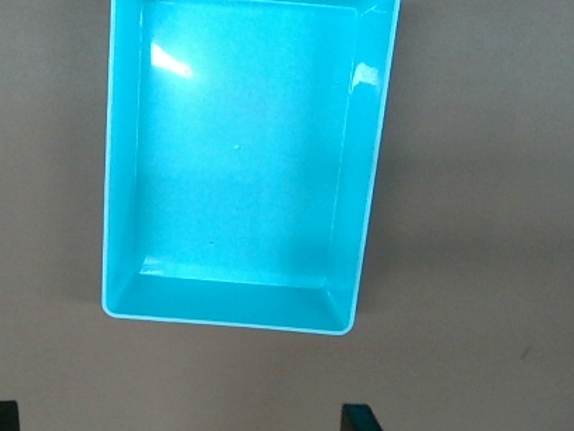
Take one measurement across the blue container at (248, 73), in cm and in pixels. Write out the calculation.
Actual size ≈ 24.4 cm
Edge pixels: (107, 137), (376, 156)
Apparent size = √((376 - 107)² + (156 - 137)²) = 270 px
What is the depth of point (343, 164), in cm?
57.8
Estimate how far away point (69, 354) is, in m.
0.650
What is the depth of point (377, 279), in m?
0.622
